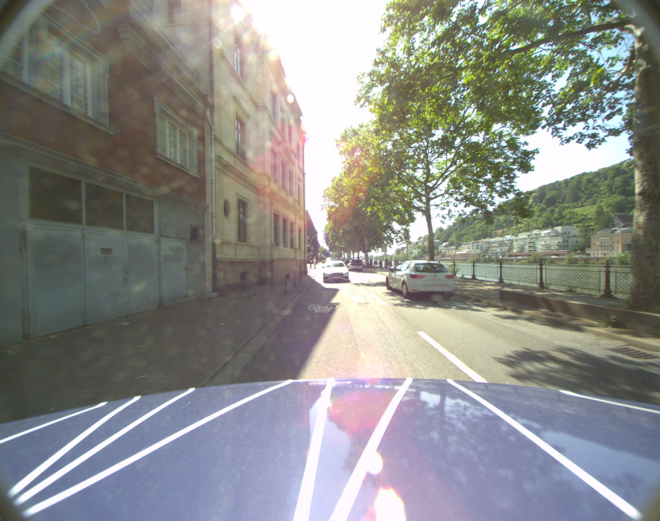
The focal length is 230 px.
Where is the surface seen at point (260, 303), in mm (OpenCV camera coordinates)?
(-2698, 1543, 8793)

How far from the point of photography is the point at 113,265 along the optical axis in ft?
19.0

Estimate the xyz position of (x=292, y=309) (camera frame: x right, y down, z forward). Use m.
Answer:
(-1.35, 1.64, 8.18)

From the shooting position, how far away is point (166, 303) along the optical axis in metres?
7.35

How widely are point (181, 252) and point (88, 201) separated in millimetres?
2922

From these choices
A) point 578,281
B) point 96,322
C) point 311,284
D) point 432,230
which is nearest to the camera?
point 96,322

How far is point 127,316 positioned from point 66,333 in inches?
49.8

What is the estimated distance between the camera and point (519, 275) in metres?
11.8

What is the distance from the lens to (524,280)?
38.2 ft

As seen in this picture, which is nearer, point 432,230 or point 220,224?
point 220,224

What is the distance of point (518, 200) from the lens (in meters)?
15.7

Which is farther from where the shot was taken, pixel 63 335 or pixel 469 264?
pixel 469 264

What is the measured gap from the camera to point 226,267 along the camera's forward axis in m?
10.1

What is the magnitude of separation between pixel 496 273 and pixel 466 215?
17.0 feet

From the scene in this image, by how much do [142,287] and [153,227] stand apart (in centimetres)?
178

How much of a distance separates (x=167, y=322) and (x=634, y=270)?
11.6 metres

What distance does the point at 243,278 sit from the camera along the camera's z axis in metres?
11.9

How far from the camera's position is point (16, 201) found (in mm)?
4166

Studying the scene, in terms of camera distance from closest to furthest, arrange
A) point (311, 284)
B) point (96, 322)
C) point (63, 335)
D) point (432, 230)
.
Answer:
point (63, 335), point (96, 322), point (311, 284), point (432, 230)

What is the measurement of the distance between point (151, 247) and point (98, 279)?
1.64m

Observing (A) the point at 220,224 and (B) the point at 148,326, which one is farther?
(A) the point at 220,224

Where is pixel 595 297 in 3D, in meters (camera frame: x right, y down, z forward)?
(8.99, 1.18, 7.89)

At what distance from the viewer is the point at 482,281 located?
13.1m
